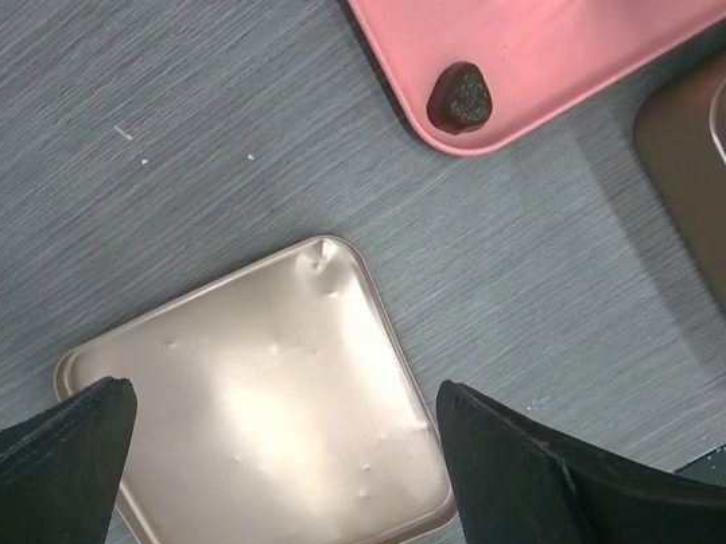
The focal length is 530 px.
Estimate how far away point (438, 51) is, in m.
0.26
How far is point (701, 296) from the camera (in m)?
0.29
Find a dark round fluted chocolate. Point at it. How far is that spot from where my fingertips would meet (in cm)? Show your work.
Where the fingertips would meet: pixel (284, 391), depth ≈ 14.9 cm
Dark round fluted chocolate: pixel (461, 101), depth ≈ 25.2 cm
Forward = object depth − fingertip depth = 25.2 − 14.9 = 10.3 cm
Right of the fingertips ≈ 8.2 cm
Down from the fingertips ≈ -12.6 cm
Total distance = √(forward² + right² + down²) = √(10.3² + 8.2² + (-12.6)²) = 18.2 cm
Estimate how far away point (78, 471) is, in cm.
11.1
